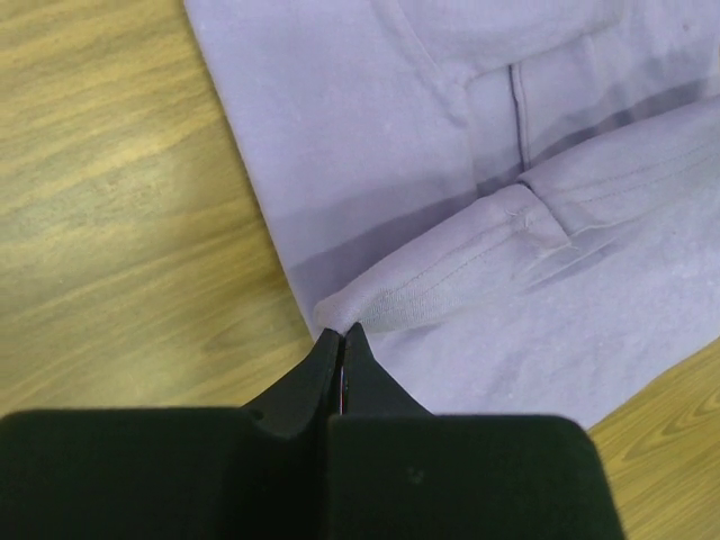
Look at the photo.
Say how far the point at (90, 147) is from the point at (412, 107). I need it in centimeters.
12 centimetres

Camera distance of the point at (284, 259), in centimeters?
18 centimetres

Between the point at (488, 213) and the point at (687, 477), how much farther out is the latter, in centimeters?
16 centimetres

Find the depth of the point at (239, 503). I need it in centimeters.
4 centimetres

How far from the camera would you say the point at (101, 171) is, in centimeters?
16 centimetres

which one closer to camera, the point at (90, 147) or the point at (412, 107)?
the point at (90, 147)

